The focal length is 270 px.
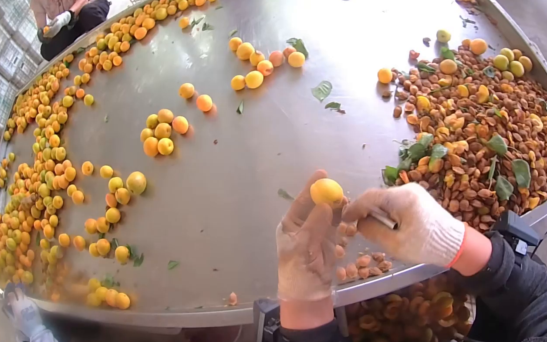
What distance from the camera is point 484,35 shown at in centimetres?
52.9

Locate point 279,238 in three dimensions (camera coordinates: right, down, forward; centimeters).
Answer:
(0.5, 7.7, 30.2)

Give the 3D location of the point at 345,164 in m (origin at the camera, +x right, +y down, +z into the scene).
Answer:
(0.135, -0.012, 0.494)

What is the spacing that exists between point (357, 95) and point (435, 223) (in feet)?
1.244

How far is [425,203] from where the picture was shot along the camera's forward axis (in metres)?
0.236

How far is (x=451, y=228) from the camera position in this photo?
22.3 cm

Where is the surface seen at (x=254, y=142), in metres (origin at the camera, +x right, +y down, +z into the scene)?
(-0.039, -0.059, 0.563)

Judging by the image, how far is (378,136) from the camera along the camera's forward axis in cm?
49.4

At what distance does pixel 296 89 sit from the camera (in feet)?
1.902

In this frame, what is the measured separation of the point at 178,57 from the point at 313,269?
69.3cm

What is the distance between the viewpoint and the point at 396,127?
49.2 centimetres

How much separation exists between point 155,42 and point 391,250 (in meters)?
0.898

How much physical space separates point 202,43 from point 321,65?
0.369 m

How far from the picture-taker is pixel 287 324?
28.6 cm

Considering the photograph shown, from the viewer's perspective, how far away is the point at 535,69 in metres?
0.456

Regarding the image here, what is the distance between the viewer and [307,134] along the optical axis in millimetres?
536
